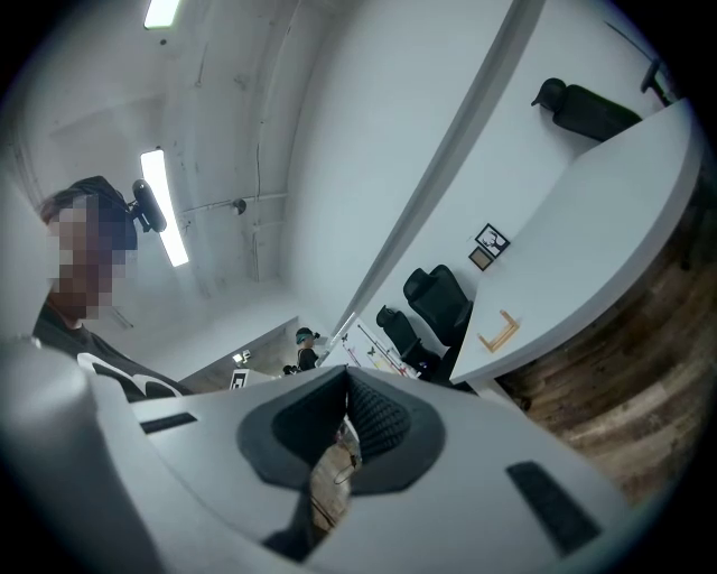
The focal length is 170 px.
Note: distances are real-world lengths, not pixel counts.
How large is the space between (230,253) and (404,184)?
8.324ft

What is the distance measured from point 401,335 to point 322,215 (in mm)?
1475

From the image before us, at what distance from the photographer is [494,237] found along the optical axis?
902mm

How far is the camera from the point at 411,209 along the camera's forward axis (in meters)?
1.203

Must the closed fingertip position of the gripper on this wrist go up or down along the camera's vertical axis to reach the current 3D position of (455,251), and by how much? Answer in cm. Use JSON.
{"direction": "up", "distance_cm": 30.5}

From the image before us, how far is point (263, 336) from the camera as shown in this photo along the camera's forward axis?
2391 millimetres

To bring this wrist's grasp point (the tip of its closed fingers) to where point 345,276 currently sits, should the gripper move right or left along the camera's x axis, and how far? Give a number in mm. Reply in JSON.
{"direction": "left", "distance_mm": 105}

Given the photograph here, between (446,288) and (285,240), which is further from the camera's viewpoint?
(285,240)

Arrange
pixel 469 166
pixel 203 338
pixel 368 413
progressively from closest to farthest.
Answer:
pixel 368 413 < pixel 469 166 < pixel 203 338

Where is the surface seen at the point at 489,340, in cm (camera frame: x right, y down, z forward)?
(34.0, 13.8, 35.8)

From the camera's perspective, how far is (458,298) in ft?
3.516

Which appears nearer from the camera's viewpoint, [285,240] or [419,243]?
[419,243]

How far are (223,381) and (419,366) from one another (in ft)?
19.473

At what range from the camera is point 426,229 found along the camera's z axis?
1.207 metres

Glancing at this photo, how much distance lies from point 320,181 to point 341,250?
2.442ft

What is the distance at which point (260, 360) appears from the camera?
441.8cm

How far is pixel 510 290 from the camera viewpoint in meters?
0.509

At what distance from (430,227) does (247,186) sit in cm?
206.5

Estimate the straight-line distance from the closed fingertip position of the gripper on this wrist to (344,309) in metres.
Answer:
1.960

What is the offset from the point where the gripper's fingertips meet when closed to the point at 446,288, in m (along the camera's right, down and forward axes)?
(0.654, -0.035, 1.023)

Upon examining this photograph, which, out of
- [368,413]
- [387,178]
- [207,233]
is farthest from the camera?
[207,233]

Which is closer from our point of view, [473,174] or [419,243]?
[473,174]

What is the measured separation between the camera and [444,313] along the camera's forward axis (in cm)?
119.5

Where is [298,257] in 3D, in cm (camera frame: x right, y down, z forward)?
(-81.5, -41.0, 231.8)

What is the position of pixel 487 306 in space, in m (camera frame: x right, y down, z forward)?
(0.545, 0.085, 0.596)

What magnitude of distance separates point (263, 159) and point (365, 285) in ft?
6.032

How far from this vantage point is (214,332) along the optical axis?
207.5cm
